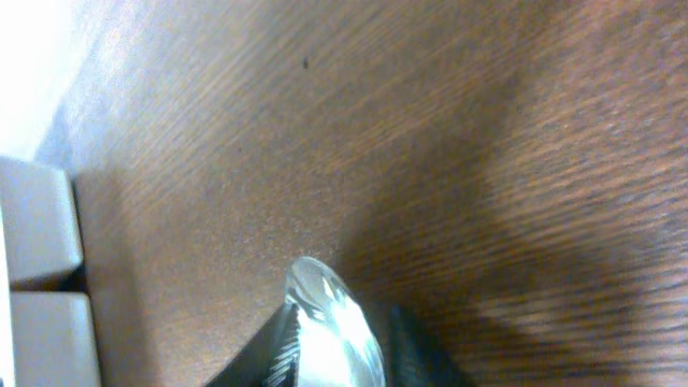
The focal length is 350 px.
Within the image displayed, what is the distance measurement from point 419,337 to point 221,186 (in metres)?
0.11

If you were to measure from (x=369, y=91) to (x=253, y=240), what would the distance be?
2.91 inches

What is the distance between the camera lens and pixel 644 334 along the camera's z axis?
6.7cm

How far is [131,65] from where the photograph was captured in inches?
8.44

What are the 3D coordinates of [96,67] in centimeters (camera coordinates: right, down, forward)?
(-17.9, -9.2, 25.3)

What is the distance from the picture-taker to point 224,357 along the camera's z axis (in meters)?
0.15

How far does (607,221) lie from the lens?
70 mm

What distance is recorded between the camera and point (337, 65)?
0.376 feet

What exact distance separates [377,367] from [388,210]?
0.04 m

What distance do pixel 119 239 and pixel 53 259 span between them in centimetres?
6.7

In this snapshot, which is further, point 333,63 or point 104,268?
point 104,268

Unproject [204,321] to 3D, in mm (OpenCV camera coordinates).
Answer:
(-63, 60, 160)

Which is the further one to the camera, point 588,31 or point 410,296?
point 410,296

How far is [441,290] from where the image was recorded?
92 millimetres

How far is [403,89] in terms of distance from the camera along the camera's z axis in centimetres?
9.9

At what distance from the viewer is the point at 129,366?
0.691 ft

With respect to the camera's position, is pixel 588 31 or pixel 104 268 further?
pixel 104 268

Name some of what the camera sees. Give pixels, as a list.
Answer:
- held utensil [327,321]
